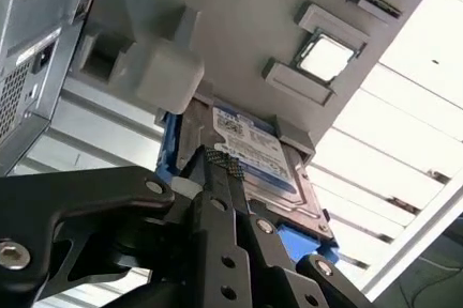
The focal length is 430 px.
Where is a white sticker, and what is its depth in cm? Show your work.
Location: (257, 149)
Edges: (213, 122), (290, 173)
Apparent size = sqrt((290 - 213)**2 + (173 - 122)**2) = 92 px
Physical size ~ 6.4 cm
Depth = focal length * physical size / apparent size = 430 * 6.4 / 92 = 29.9 cm
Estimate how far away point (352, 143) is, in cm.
38.2
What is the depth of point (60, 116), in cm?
37.9
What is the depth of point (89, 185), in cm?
10.1
